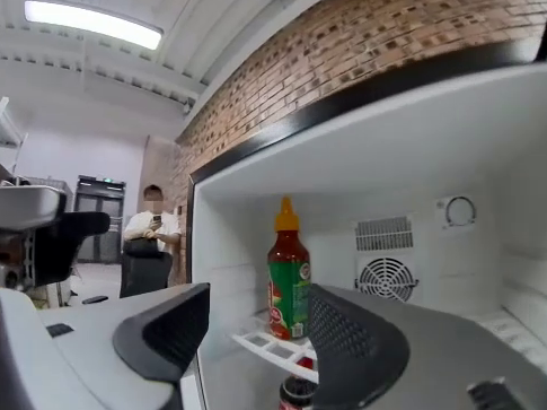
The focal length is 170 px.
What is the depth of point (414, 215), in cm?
20.5
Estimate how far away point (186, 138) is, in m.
1.909
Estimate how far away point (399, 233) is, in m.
0.217
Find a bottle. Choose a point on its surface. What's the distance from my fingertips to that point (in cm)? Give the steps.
Where the fingertips would meet: pixel (248, 277), depth ≈ 10.7 cm
Bottle: pixel (289, 264), depth ≈ 19.0 cm
Ahead = object depth - fingertip depth = 19.0 - 10.7 = 8.3 cm
Right of the fingertips ≈ 4.2 cm
Down from the fingertips ≈ 2.7 cm
Total distance = sqrt(ahead^2 + right^2 + down^2) = sqrt(8.3^2 + 4.2^2 + 2.7^2) = 9.7 cm
